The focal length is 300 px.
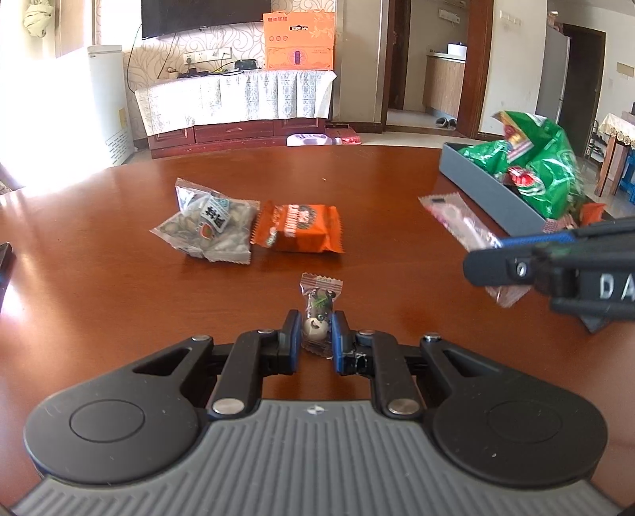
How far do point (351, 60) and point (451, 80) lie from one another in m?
1.56

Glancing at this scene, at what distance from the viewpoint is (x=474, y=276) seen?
13.1 centimetres

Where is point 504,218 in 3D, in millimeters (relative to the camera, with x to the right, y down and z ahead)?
(195, -30, 263)

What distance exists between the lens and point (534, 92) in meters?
2.17

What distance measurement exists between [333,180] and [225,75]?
1579 millimetres

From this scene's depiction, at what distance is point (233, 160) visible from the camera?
0.39 metres

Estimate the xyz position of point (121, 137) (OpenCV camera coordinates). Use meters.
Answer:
(-1.345, -0.762, 1.618)

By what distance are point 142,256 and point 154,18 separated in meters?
2.19

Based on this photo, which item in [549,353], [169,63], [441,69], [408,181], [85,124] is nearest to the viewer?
[549,353]

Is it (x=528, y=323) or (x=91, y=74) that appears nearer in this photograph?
(x=528, y=323)

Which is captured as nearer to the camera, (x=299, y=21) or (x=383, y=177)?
(x=383, y=177)

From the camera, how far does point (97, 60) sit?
110.3 cm

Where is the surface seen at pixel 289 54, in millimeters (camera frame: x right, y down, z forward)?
(-162, -1136, 1469)

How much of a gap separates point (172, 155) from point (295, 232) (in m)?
1.85

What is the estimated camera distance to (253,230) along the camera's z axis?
23.0cm

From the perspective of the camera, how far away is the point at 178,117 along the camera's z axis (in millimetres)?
1566

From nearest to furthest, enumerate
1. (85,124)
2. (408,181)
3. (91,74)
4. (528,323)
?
(528,323)
(408,181)
(91,74)
(85,124)

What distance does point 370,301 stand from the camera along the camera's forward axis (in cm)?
18.9

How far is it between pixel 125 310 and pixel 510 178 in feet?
1.18

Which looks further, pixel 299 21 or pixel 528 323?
pixel 299 21

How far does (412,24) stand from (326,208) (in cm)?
383.9

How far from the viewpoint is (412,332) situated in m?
0.17

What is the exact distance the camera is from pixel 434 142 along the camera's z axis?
214.3 cm
